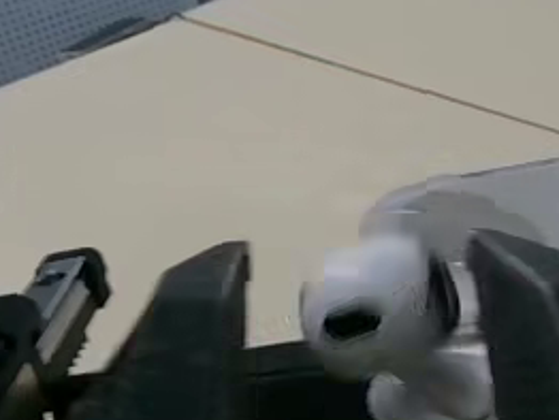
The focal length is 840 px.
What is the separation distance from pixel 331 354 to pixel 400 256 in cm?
1.4

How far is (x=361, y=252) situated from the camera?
0.103m

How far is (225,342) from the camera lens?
7.4cm

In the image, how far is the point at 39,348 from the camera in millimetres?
125

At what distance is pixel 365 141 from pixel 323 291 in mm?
322

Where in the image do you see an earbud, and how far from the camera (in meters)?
(365, 305), 0.097 meters

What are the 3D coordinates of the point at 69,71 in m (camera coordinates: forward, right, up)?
(0.637, -0.161, 0.106)

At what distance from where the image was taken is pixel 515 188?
10.6 centimetres

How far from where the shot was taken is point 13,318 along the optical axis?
0.120 metres

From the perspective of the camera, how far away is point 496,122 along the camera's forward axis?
397 millimetres

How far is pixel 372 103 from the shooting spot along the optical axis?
45.1 cm

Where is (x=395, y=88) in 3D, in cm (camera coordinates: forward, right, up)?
(46.0, 6.4, 6.8)

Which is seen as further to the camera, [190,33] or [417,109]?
[190,33]

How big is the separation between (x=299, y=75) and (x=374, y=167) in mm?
142

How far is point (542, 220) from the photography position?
0.106 metres
